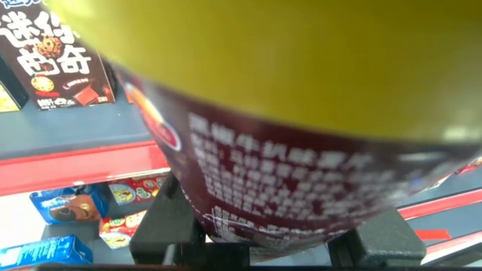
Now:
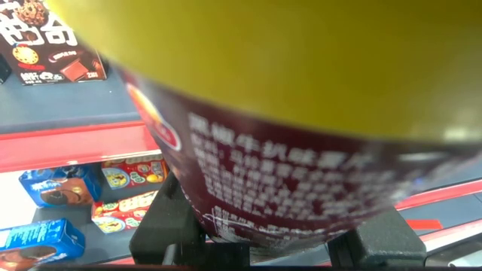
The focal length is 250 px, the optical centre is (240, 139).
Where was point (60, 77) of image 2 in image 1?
[73, 102]
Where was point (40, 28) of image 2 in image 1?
[56, 60]
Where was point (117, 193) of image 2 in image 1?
[124, 208]
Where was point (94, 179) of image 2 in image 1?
[101, 195]
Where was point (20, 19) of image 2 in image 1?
[39, 53]
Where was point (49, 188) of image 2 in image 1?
[58, 205]
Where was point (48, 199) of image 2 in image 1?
[57, 215]
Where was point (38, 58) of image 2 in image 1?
[54, 86]
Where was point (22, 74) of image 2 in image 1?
[38, 101]
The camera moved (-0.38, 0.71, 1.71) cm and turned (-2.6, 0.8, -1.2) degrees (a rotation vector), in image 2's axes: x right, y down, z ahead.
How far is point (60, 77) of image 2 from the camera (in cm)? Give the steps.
In image 1: (73, 102)
Lens distortion: small
Corrected for the turn = (73, 102) rotated by (2.6, -0.8, 1.2) degrees = (67, 86)
Disparity in y = 86 - 77 = 9 px, too small to triangulate
Estimated depth ≈ 28.7 cm
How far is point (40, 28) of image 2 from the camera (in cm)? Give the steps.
In image 1: (56, 60)
Lens distortion: small
Corrected for the turn = (56, 60) rotated by (2.6, -0.8, 1.2) degrees = (49, 42)
Disparity in y = 42 - 28 = 14 px
Pixels from centre = 42 - 139 = -97 px
Depth = (focal length · move down - pixels from centre · move ahead) / disparity = (250 · 0.71 - (-97) · 1.71) / 14 = (177.5 - (-165.87)) / 14 = 343.37 / 14 = 24.5 cm
